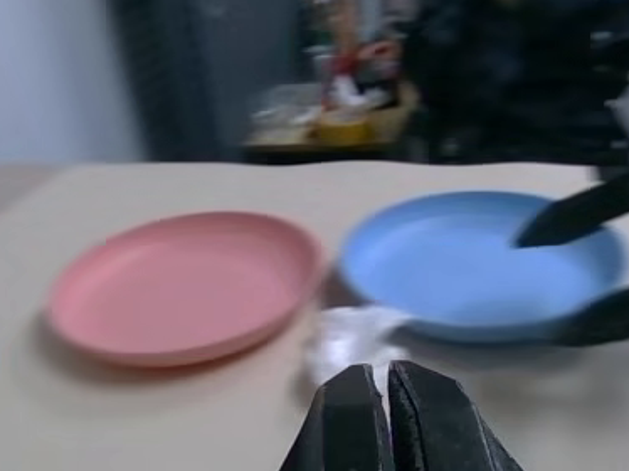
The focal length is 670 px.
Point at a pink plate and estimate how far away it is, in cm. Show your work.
Position in the image: (180, 291)
Edge pixels: (47, 316), (322, 264)
Span in the image = sqrt((322 - 47)^2 + (316 - 264)^2) = 280 px
Physical span ≈ 18.5 cm
Depth = focal length * physical span / span in the image = 670 * 18.5 / 280 = 44.3 cm
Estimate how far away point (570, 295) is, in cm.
41.8
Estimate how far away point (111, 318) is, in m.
0.447
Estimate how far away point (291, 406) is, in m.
0.368
